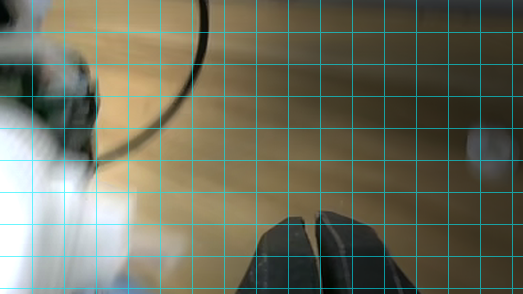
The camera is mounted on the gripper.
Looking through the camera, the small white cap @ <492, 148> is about 321 millimetres away.
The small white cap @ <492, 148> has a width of 31 millimetres.
